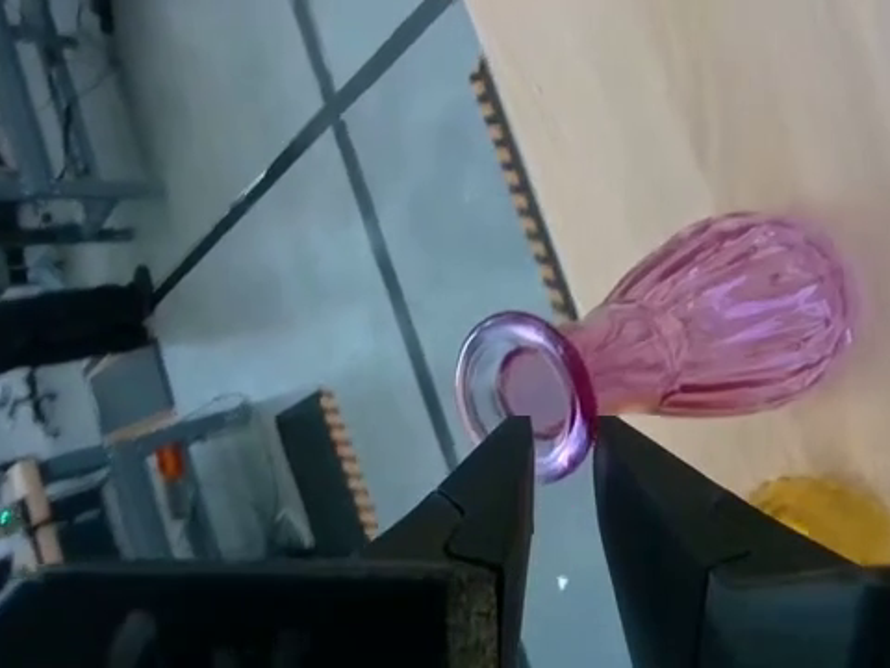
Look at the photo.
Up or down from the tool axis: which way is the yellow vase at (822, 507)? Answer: Move down.
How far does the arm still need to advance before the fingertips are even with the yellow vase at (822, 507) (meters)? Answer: Approx. 0.085 meters.
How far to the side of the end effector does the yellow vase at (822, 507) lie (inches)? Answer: Approximately 3.9 inches to the right.
